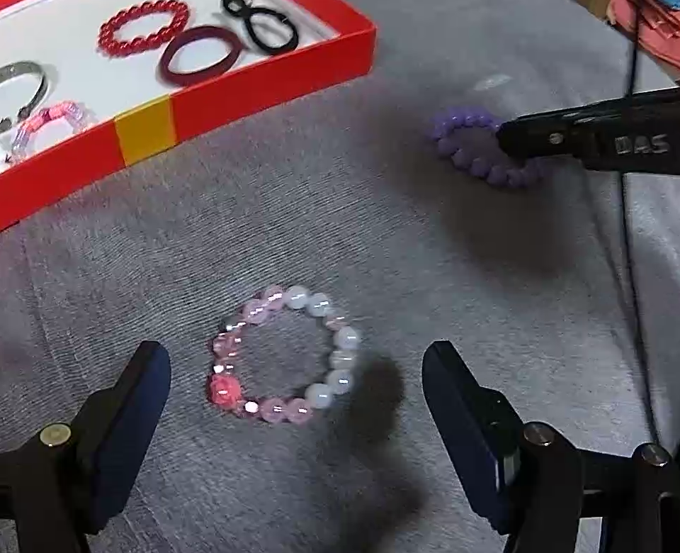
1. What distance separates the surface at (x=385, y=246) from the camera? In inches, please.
6.5
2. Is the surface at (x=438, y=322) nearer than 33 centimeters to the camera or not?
Yes
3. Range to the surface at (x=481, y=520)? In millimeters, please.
118
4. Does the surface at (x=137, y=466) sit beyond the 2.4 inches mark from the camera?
Yes
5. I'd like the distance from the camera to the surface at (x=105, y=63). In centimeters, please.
20.5
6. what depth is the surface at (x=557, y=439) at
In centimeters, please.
7.6
